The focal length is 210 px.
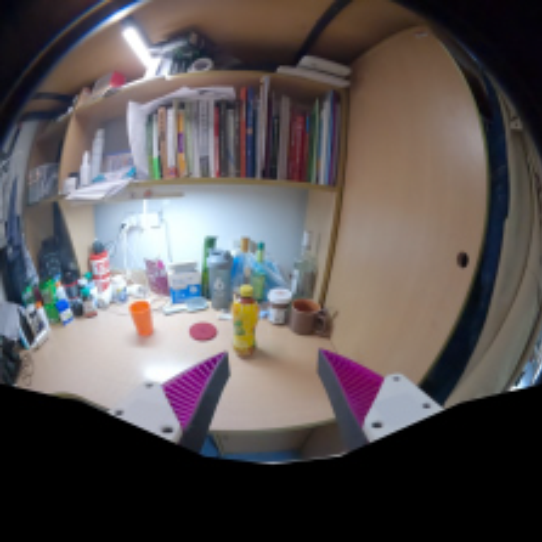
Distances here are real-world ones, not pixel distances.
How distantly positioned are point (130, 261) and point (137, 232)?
6.31 inches

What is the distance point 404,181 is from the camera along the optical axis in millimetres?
343

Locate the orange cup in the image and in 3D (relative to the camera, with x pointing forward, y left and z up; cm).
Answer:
(142, 314), at (55.3, 39.4, -13.3)

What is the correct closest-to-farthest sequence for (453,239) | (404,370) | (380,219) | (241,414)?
(453,239), (404,370), (241,414), (380,219)

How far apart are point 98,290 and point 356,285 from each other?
1028 mm

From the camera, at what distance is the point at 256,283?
0.811m

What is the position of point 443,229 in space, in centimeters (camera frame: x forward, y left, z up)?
(26.1, -29.0, 7.0)

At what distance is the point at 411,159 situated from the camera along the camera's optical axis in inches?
12.14

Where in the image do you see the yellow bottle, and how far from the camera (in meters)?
[244,319], 0.521 meters

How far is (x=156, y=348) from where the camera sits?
1.781 feet

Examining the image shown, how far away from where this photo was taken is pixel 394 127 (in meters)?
0.328

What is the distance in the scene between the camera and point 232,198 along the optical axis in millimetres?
914

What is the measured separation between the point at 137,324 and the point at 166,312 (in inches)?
6.01

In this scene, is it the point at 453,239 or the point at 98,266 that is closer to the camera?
the point at 453,239

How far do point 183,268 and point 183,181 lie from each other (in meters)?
0.349

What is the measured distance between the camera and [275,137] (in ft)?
1.818

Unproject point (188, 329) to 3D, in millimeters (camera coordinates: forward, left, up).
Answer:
(657, 277, -195)

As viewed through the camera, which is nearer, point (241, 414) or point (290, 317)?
point (241, 414)

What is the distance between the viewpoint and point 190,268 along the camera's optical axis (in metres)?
0.771
